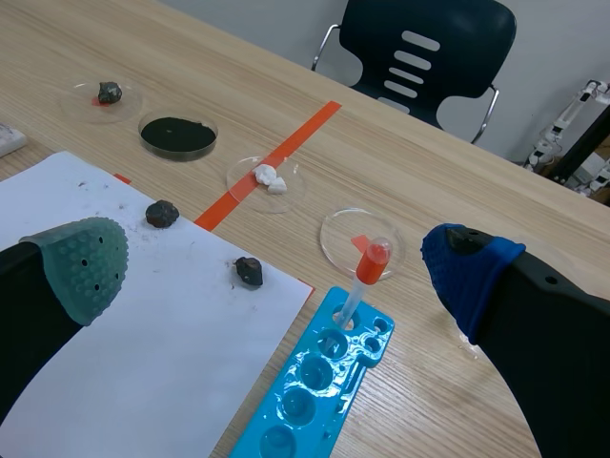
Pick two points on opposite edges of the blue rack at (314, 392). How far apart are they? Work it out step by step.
Real span ≈ 4.4 cm
Opposite edges: (281, 370), (348, 411)
Apparent span = √((348 - 281)² + (411 - 370)²) = 79 px
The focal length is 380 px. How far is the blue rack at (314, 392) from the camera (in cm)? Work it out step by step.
Distance = focal length · real span / apparent span = 380 · 4.4 / 79 = 21.2 cm
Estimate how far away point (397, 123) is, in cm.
55.6
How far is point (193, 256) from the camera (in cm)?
32.9
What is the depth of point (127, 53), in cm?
52.5
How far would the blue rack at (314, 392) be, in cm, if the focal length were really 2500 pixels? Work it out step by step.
Distance = focal length · real span / apparent span = 2500 · 4.4 / 79 = 139.2 cm
